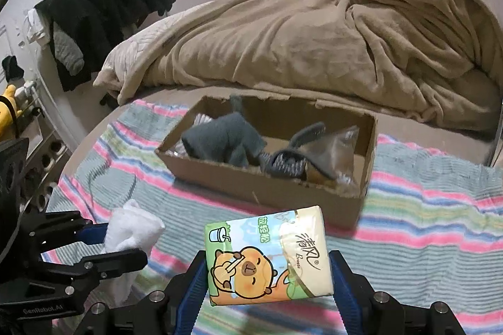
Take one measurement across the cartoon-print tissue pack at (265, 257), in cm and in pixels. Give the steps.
Physical span ≈ 4.3 cm
Opposite edges: (259, 216), (273, 302)
Apparent span = √((273 − 259)² + (302 − 216)²) = 87 px
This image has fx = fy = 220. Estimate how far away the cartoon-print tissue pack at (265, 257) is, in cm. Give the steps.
Depth = focal length × physical span ÷ apparent span = 220 × 4.3 ÷ 87 = 10.9 cm
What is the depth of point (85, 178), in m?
0.32
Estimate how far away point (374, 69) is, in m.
0.34
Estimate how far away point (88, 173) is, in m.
0.32
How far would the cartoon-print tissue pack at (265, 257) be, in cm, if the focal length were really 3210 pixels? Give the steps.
Depth = focal length × physical span ÷ apparent span = 3210 × 4.3 ÷ 87 = 158.7 cm
